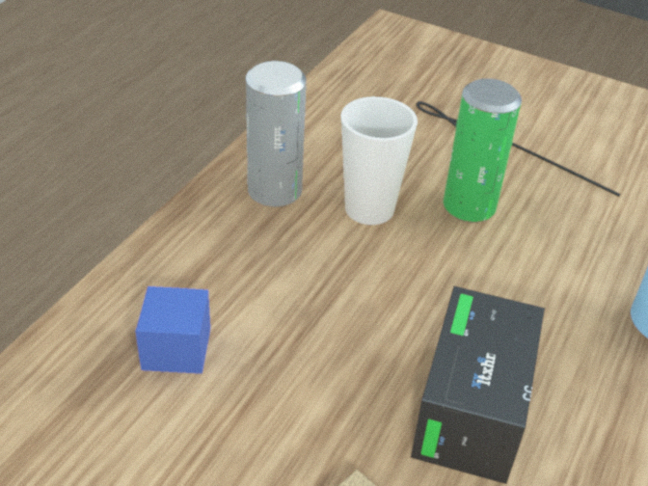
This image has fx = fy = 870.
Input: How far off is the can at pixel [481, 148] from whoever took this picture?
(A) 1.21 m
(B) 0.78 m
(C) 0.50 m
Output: B
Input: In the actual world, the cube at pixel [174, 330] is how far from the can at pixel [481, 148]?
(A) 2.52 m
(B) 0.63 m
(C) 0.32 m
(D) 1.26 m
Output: C
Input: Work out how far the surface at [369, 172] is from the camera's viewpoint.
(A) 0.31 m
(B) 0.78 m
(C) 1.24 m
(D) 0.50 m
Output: B
